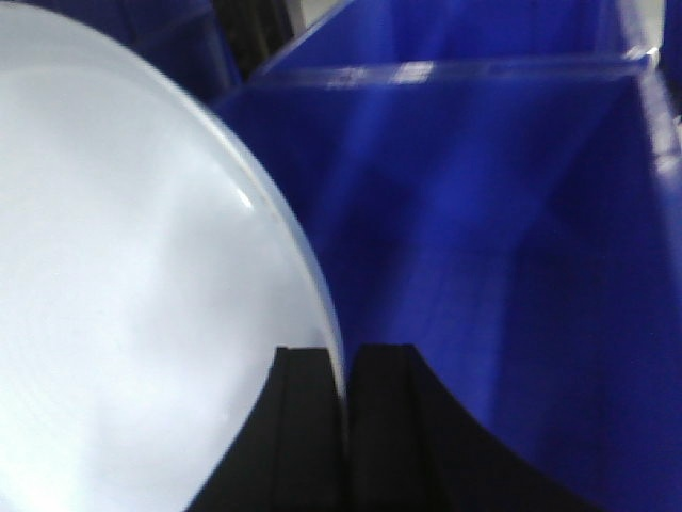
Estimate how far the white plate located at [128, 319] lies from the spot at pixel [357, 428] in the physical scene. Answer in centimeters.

9.1cm

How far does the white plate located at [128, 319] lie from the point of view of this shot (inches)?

6.0in

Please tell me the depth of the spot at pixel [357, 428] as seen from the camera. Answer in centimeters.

8.9cm

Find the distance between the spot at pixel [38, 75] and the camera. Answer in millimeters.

139mm

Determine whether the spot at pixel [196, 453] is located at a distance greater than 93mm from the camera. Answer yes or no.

Yes

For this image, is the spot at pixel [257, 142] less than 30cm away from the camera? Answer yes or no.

No

